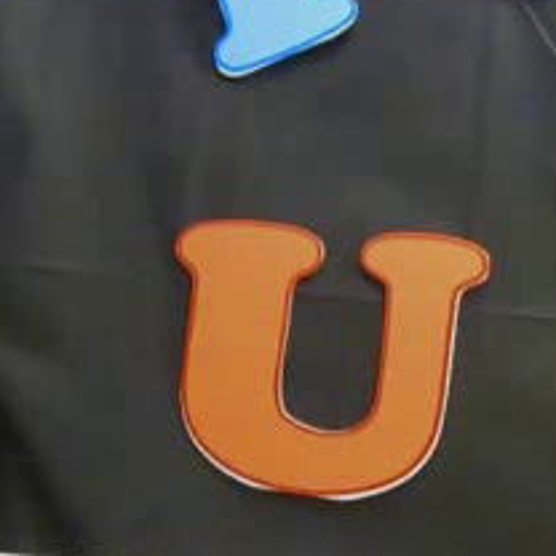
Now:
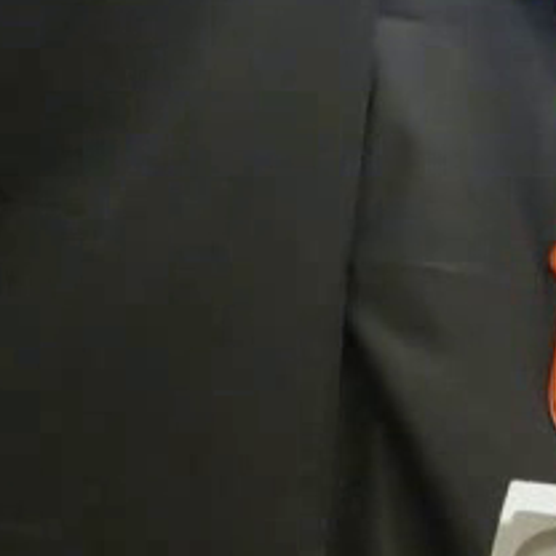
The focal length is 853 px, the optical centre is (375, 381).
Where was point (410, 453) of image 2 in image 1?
[38, 475]
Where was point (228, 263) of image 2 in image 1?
out of view
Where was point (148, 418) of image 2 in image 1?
out of view
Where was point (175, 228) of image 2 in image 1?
out of view
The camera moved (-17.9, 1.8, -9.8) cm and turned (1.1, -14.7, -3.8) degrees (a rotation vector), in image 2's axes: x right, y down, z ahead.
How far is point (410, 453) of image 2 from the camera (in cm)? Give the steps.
In image 1: (38, 475)
Lens distortion: too large to triangulate
Depth ≈ 102.8 cm
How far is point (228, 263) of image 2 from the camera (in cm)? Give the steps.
In image 1: out of view, so can't triangulate
Depth ≈ 88.1 cm
